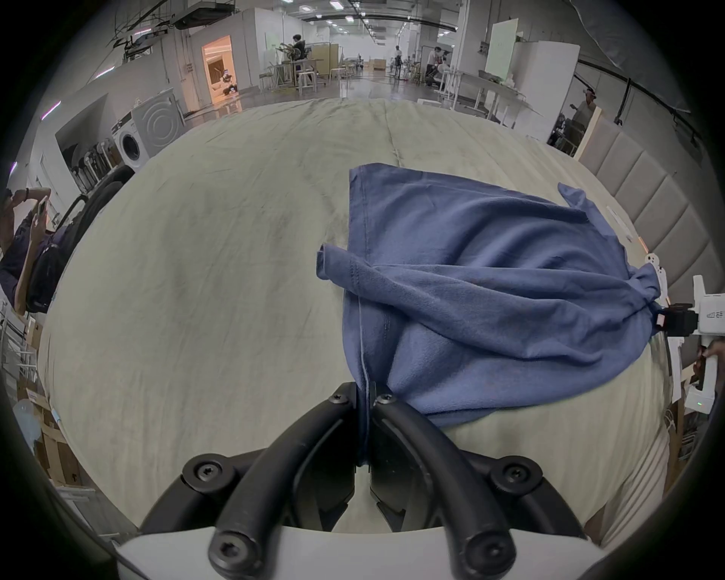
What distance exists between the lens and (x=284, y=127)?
38.1cm

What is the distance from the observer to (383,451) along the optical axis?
7.4cm

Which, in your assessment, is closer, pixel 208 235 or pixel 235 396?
pixel 235 396

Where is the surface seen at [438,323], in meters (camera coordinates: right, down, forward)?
(0.050, 0.021, 0.135)

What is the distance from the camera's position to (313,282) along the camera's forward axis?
0.17 meters

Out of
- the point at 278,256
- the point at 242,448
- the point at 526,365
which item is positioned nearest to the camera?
the point at 242,448

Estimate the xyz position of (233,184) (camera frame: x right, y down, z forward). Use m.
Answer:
(-0.187, -0.155, 0.252)

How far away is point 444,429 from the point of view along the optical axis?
0.12m

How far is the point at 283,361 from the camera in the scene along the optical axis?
13.8 centimetres

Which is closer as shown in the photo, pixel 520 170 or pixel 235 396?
pixel 235 396

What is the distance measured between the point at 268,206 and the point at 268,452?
23.9cm

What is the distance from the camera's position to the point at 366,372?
4.71 inches

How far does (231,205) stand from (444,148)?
37.8 cm

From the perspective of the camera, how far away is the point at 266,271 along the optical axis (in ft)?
0.57

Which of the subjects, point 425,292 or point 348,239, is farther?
point 348,239

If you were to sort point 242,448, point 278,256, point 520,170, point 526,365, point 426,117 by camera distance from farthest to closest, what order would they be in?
point 426,117, point 520,170, point 278,256, point 526,365, point 242,448

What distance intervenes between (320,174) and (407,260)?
183 millimetres

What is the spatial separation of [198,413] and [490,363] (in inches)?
8.53

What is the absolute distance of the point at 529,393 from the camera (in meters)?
0.12

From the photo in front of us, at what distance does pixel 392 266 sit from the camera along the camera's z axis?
0.523 feet

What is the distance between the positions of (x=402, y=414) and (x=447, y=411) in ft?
0.21

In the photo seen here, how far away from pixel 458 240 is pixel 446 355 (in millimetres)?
106

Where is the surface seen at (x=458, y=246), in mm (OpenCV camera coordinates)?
(85, -40, 177)
